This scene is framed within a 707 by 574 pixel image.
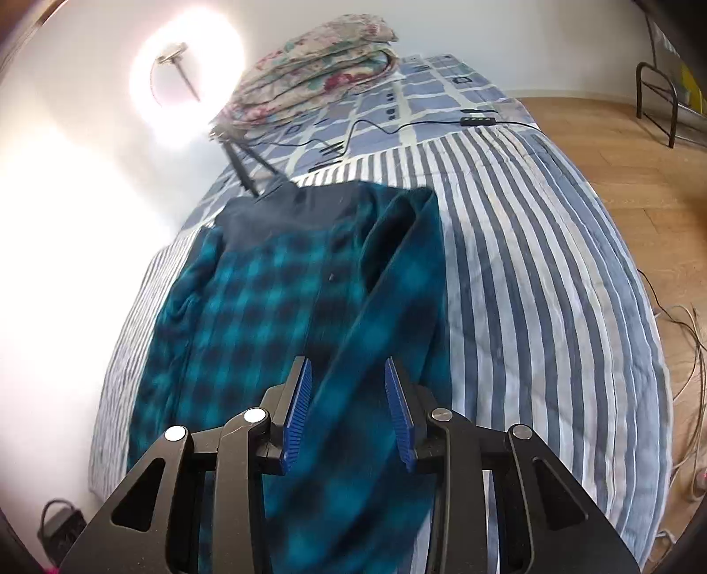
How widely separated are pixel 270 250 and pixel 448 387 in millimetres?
302

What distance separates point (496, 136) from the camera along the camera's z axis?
32.9 cm

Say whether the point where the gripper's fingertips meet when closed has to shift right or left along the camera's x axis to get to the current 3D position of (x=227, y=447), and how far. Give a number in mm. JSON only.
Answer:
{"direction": "left", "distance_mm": 35}

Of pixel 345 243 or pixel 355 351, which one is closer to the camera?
pixel 355 351

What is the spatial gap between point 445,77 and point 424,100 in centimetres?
25.6

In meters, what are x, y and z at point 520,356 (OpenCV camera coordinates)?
(0.139, 0.053, 0.173)

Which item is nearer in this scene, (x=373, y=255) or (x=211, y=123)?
(x=373, y=255)

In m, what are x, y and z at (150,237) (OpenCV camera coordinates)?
(-0.582, -0.156, 0.640)

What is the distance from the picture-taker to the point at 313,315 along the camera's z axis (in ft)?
0.92

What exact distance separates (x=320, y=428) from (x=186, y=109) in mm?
610

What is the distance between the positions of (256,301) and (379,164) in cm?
28.6

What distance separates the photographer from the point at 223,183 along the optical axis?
0.78 meters

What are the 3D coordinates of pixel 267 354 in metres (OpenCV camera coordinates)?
(-0.083, 0.070, 0.278)

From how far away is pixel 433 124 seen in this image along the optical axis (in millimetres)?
428

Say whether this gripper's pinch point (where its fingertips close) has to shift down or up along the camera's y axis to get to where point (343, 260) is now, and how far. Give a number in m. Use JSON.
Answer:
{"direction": "up", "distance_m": 0.070}

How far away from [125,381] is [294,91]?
3.319 feet

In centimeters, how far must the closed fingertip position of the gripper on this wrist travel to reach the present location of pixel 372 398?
6.5

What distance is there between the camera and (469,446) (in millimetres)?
64

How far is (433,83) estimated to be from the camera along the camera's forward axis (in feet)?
1.95

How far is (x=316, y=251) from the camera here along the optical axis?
0.34m

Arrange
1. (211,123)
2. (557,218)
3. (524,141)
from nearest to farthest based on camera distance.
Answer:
(557,218)
(524,141)
(211,123)

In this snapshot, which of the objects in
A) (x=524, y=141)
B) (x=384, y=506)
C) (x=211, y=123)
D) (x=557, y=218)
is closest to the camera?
(x=384, y=506)

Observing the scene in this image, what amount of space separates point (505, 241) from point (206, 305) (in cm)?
40.8

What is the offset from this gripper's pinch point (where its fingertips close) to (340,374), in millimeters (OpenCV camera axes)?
(-4, 22, 50)

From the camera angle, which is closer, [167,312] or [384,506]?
[384,506]

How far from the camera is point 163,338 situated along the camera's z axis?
344mm

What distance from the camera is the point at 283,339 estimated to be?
0.28 metres
